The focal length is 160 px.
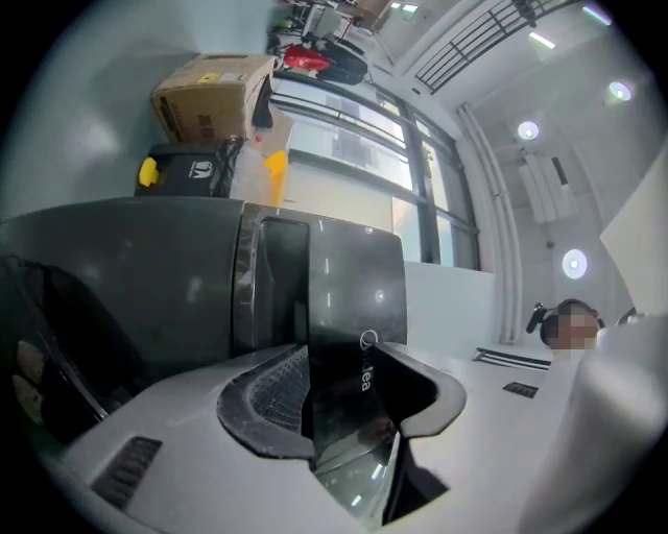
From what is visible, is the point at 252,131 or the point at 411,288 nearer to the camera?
the point at 252,131

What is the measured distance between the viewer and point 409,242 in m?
1.927

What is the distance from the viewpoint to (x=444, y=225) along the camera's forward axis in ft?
7.820

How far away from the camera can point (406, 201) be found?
2.001m

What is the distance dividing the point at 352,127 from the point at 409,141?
1.197 metres

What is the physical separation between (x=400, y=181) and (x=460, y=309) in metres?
1.889

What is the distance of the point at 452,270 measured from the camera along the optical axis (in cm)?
168.2

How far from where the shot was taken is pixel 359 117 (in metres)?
1.781

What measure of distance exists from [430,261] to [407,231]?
50.1 centimetres

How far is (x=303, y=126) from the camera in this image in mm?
1458

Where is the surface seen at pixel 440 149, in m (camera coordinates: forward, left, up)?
(2.743, -2.326, 2.580)

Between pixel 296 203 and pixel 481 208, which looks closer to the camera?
pixel 296 203

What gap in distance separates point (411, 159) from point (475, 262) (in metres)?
2.583

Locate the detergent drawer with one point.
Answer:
[350,343]

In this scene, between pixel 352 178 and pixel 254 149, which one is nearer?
pixel 254 149

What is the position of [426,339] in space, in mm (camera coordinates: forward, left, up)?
(1413, -907, -782)

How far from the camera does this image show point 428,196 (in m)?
2.038

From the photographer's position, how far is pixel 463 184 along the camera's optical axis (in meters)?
3.114
